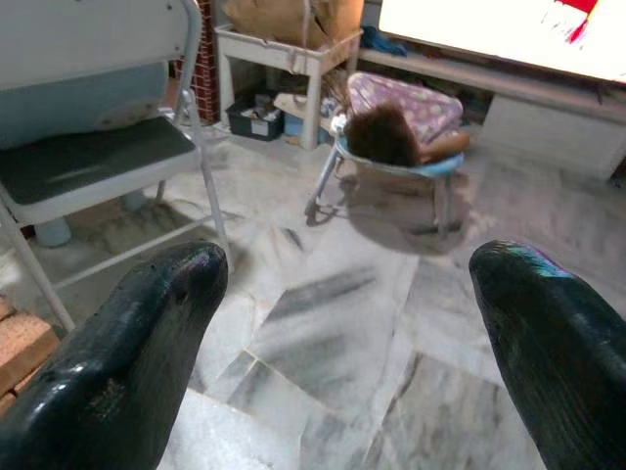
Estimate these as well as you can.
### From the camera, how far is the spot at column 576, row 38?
160.3 cm

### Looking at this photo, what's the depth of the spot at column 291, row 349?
95.6 cm

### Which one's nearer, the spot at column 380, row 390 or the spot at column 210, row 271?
The spot at column 210, row 271

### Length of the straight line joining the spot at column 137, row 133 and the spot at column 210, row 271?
90.6 cm

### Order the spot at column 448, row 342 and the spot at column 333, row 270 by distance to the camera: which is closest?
The spot at column 448, row 342

